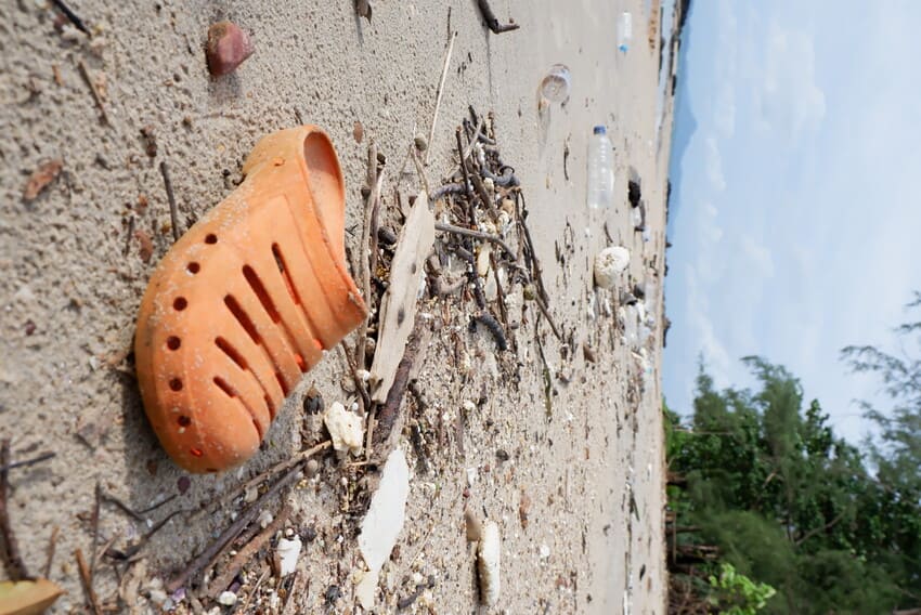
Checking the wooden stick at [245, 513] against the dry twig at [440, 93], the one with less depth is the wooden stick.
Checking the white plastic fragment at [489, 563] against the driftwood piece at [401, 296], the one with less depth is the driftwood piece.
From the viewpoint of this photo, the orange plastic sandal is 0.598 m away.
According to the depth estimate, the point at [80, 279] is 0.569 m from the camera.
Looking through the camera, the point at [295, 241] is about 0.624 m away.
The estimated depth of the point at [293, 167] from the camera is 0.641 m.
